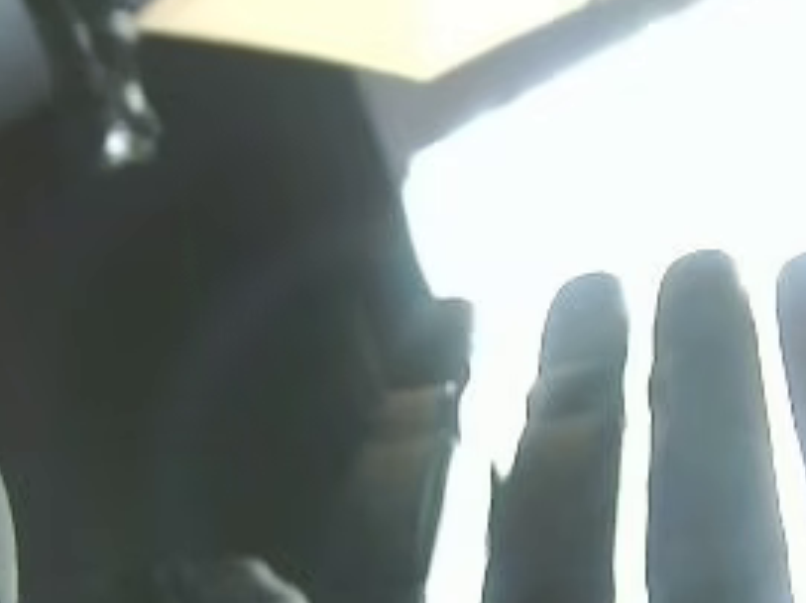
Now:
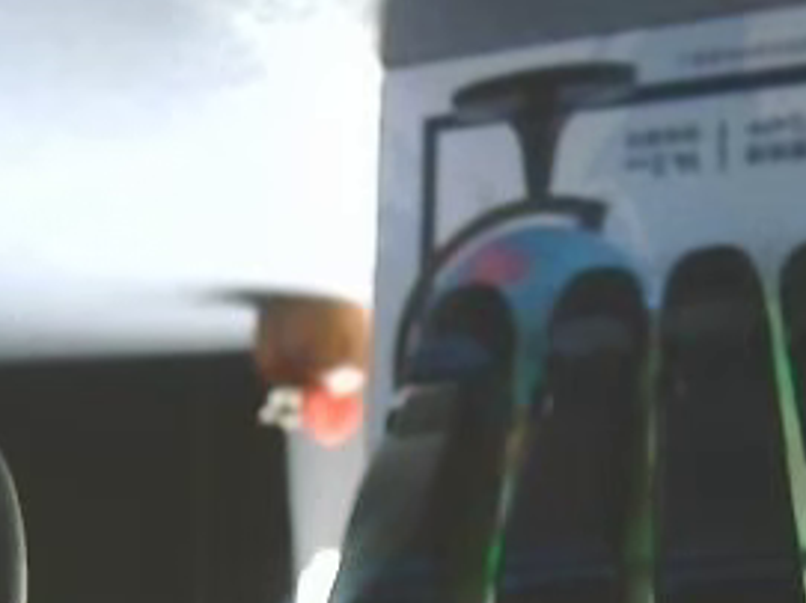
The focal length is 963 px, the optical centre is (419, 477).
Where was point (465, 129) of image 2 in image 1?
out of view
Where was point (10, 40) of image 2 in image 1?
out of view
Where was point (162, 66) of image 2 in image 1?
out of view
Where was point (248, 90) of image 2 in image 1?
out of view
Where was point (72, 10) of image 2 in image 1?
out of view
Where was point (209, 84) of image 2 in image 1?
out of view
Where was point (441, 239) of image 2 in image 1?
out of view
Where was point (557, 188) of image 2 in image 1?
out of view
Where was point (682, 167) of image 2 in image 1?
out of view
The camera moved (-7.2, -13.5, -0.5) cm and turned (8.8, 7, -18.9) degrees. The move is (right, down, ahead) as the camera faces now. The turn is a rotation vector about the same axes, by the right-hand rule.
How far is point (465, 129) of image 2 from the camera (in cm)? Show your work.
In image 1: out of view, so can't triangulate
Estimated depth ≈ 21.3 cm
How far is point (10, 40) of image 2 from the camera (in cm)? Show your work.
In image 1: out of view, so can't triangulate
Estimated depth ≈ 21.5 cm
